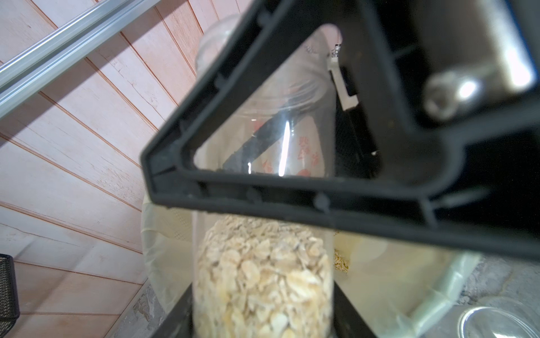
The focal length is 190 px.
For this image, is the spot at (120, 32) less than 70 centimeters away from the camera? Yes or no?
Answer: yes
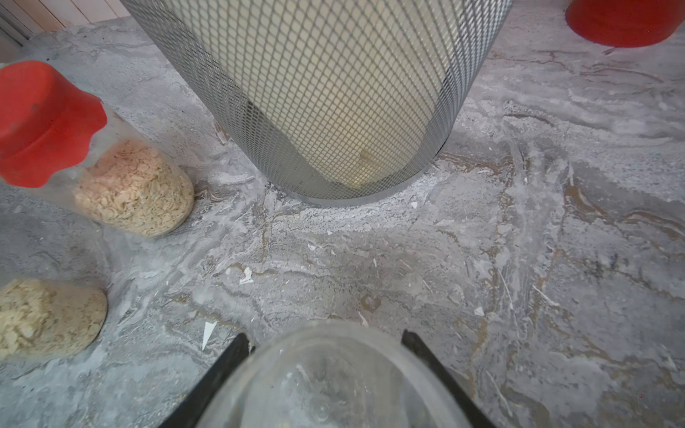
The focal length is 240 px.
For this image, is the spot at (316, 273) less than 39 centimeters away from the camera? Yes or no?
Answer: yes
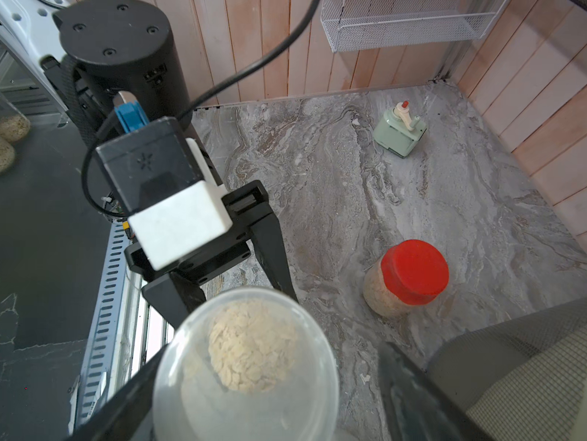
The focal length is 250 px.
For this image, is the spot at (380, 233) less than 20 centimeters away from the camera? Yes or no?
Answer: no
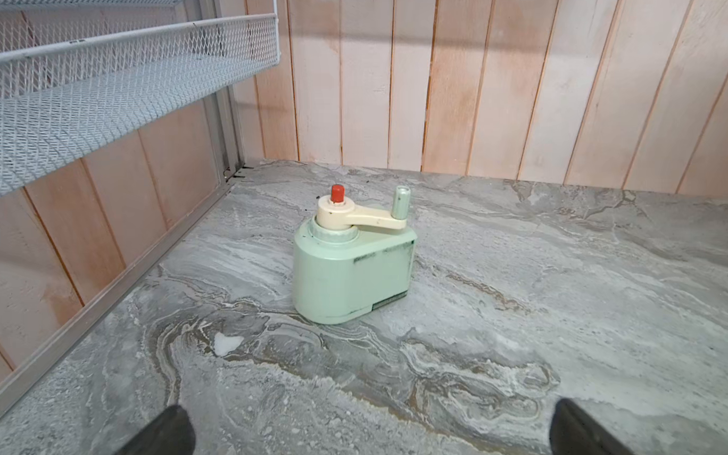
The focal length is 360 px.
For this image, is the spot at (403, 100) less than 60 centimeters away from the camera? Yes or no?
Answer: yes
